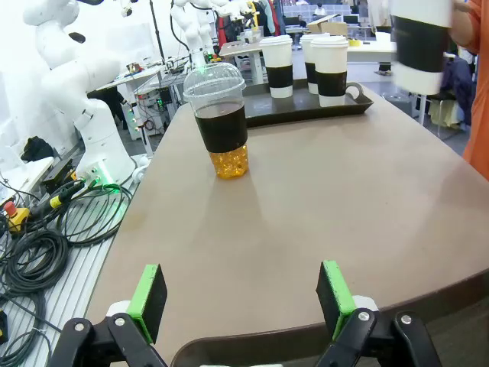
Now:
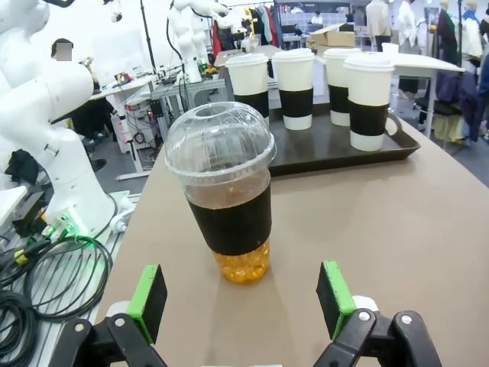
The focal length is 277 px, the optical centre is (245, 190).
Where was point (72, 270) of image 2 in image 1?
[99, 210]
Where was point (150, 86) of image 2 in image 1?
[159, 76]
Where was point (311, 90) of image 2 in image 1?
[290, 67]
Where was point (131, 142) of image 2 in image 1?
[142, 127]
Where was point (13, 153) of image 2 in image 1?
[29, 139]
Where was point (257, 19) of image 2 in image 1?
[260, 12]
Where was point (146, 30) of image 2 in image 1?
[155, 23]
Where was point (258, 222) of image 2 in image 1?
[236, 129]
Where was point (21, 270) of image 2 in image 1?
[54, 213]
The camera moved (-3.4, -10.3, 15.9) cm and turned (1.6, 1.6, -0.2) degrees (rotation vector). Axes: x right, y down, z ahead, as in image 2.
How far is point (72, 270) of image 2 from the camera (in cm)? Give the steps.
In image 1: (99, 210)
Lens distortion: too large to triangulate
Depth by eye ≈ 51.3 cm
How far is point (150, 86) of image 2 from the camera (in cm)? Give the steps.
In image 1: (159, 76)
Lens distortion: too large to triangulate
Depth by eye ≈ 210.3 cm
